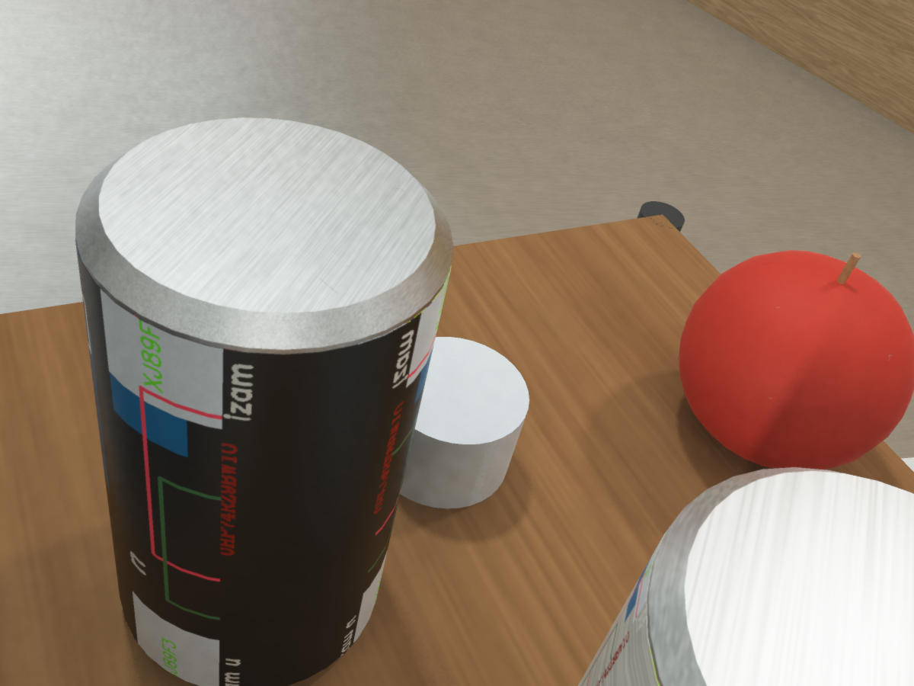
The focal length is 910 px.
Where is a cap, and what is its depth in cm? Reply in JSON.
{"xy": [464, 425], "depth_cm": 25.7}
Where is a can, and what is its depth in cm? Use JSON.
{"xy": [256, 385], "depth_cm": 14.5}
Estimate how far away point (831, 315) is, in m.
0.27
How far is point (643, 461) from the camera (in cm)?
30.1
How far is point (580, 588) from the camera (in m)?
0.26
